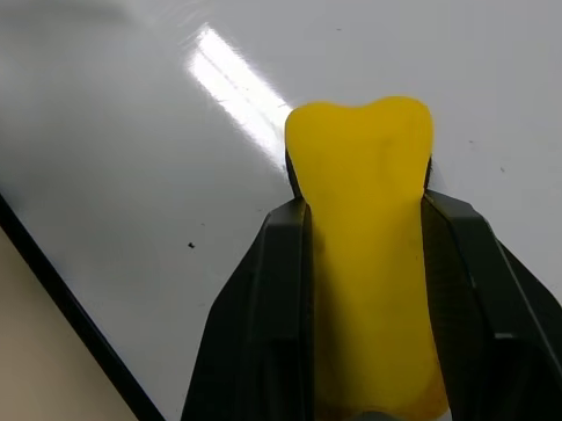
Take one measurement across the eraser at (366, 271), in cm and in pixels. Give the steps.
True span ≈ 6.3 cm
Endpoints: (358, 107), (373, 410)
Span in the image = √((373 - 358)² + (410 - 107)²) = 303 px
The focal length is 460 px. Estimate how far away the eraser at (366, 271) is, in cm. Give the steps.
Distance = focal length × true span / span in the image = 460 × 6.3 / 303 = 9.6 cm
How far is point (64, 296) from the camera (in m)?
0.121
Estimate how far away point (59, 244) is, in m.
0.125
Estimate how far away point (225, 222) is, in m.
0.126
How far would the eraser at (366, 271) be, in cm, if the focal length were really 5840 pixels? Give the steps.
Distance = focal length × true span / span in the image = 5840 × 6.3 / 303 = 121.4 cm
